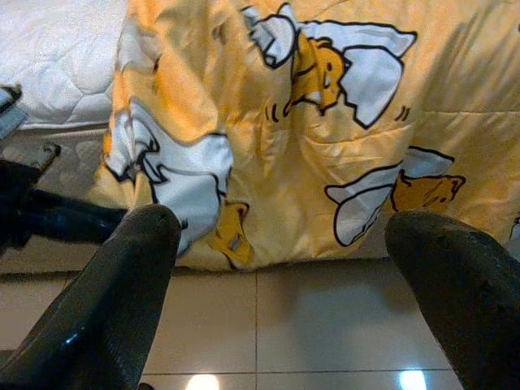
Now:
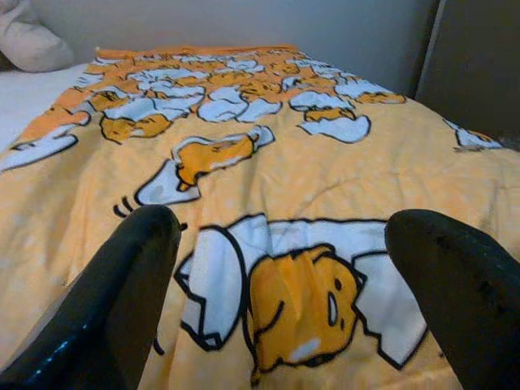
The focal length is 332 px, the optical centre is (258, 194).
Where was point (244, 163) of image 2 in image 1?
out of view
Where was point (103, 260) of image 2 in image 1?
on the gripper
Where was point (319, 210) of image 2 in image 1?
[329, 15]
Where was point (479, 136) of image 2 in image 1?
out of view
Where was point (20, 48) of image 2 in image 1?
out of view
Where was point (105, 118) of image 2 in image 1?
out of view
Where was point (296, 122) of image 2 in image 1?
out of view
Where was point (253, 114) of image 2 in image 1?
out of view
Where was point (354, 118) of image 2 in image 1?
out of view
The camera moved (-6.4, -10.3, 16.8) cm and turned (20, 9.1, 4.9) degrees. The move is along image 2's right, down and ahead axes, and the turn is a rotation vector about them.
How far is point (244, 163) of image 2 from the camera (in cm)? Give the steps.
Match in image 1: out of view, so can't triangulate
Estimated depth ~ 43.0 cm
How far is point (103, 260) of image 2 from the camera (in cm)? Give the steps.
Match in image 1: it moves with the camera, so can't triangulate
Estimated depth ~ 6.9 cm
